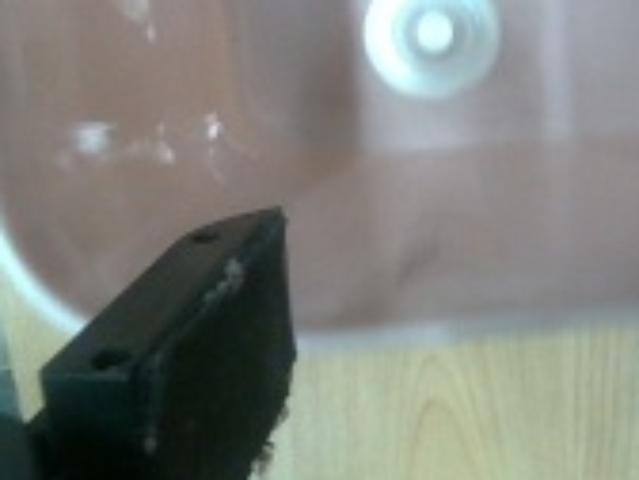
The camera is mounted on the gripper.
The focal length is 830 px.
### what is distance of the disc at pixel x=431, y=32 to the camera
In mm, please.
around 227 millimetres

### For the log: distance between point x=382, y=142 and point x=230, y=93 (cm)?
around 4.3 centimetres

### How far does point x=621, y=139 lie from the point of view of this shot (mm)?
around 227 millimetres

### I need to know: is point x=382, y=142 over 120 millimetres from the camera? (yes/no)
yes

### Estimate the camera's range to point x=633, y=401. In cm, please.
around 25.4 centimetres

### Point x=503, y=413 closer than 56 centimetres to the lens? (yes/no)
yes

